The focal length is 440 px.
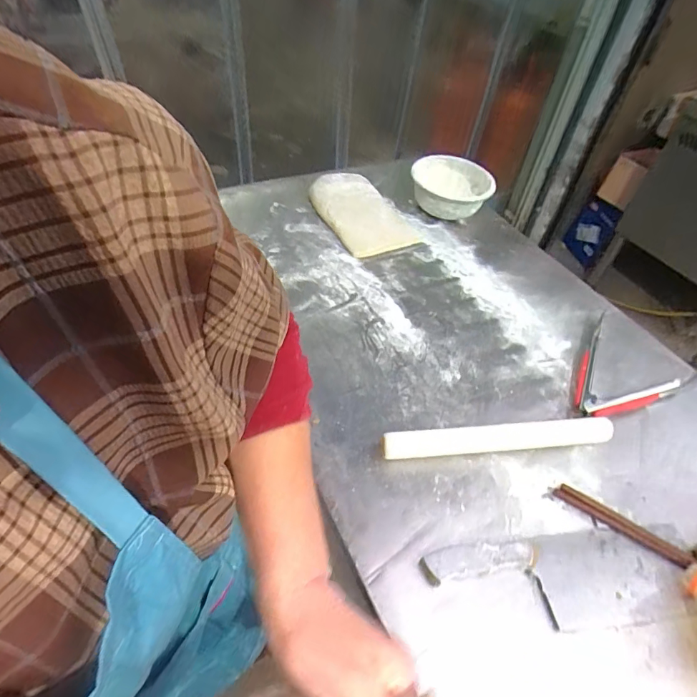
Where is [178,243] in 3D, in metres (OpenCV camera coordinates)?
(-0.072, -0.044, 0.185)

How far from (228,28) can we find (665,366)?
1233 millimetres

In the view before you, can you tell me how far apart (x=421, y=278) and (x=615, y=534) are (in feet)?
1.51

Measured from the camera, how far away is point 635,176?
69.73 inches

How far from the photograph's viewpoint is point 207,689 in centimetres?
56.7

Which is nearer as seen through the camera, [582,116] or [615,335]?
[615,335]

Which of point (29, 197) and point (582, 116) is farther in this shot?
point (582, 116)

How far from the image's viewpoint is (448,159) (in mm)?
911

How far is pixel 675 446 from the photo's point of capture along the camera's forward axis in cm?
56.5

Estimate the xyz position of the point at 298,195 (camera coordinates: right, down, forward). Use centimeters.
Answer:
(-10.1, -31.1, 88.4)

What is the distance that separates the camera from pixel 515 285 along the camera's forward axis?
0.76 metres

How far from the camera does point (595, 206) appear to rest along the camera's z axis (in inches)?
75.54

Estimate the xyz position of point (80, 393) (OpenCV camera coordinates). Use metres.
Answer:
(-0.111, 0.019, 0.181)

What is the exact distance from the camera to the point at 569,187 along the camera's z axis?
6.625 ft

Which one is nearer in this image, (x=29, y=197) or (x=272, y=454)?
(x=29, y=197)

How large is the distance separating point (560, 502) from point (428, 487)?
0.499 ft

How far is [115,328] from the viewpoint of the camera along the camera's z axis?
0.17m

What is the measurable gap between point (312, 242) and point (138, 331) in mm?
647

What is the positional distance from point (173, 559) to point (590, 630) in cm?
39.7

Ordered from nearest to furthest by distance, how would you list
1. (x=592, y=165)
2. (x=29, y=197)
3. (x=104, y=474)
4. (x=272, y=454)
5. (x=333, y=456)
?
1. (x=29, y=197)
2. (x=104, y=474)
3. (x=272, y=454)
4. (x=333, y=456)
5. (x=592, y=165)

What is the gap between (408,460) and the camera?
0.52m

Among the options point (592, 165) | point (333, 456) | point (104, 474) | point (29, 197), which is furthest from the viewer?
point (592, 165)

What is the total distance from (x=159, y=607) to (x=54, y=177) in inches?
8.99
